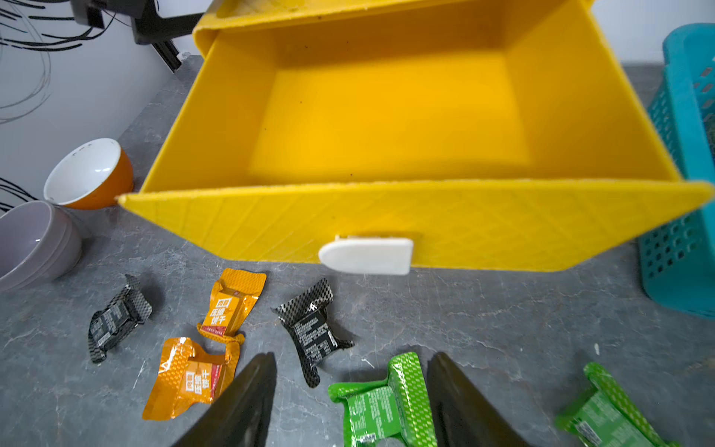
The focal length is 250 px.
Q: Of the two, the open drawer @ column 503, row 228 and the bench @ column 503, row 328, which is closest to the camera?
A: the open drawer
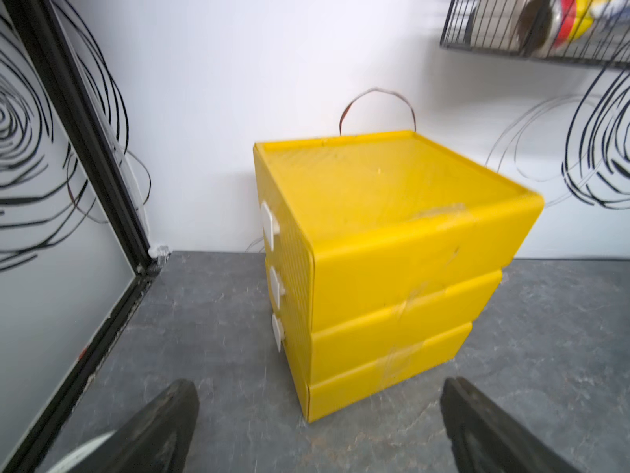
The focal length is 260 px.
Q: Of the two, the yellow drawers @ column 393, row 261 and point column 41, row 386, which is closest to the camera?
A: the yellow drawers @ column 393, row 261
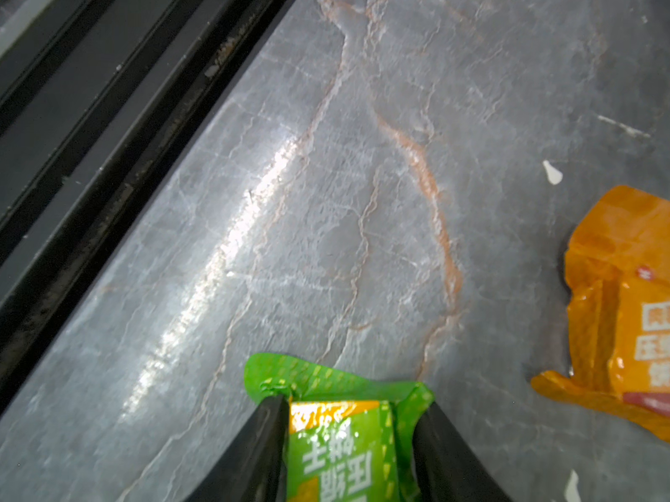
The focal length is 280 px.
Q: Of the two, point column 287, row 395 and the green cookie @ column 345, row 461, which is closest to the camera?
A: the green cookie @ column 345, row 461
